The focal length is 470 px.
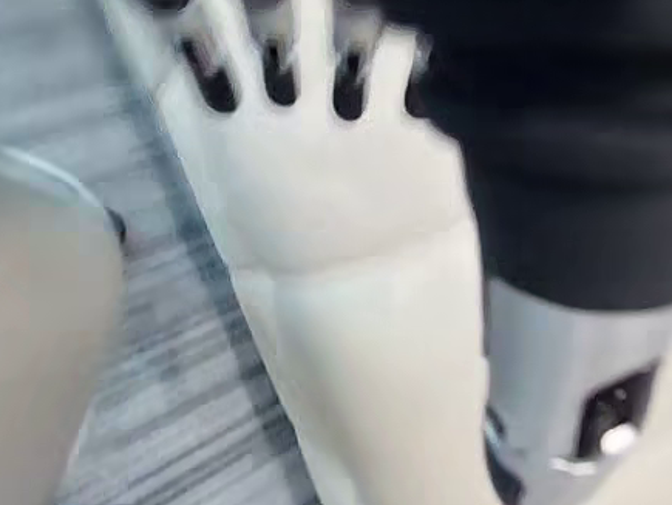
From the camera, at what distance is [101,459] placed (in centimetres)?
55.2

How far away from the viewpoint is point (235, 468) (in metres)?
0.613

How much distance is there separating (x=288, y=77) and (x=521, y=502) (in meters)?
0.144

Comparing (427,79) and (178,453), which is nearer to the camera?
(427,79)

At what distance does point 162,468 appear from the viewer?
0.579 metres

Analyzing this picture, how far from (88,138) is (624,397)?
592 mm

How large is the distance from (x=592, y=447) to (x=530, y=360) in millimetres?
19

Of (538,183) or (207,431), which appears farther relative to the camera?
(207,431)

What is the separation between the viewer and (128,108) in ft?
1.812

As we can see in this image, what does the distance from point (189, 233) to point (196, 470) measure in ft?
0.954

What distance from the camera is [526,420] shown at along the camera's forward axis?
0.072m

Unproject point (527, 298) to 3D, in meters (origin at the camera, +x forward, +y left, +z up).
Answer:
(0.062, -0.025, -0.006)

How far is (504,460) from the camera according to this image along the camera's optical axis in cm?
7.9

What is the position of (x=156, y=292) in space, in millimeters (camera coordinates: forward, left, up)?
(570, 217, -48)

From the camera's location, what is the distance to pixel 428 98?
5.9 centimetres

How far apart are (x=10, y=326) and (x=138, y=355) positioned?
47.7 cm

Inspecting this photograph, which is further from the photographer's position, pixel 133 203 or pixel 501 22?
pixel 133 203

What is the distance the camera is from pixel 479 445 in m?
0.311

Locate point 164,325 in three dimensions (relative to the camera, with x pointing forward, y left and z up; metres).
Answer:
(0.576, 0.209, -0.087)

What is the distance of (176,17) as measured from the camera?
0.115 meters
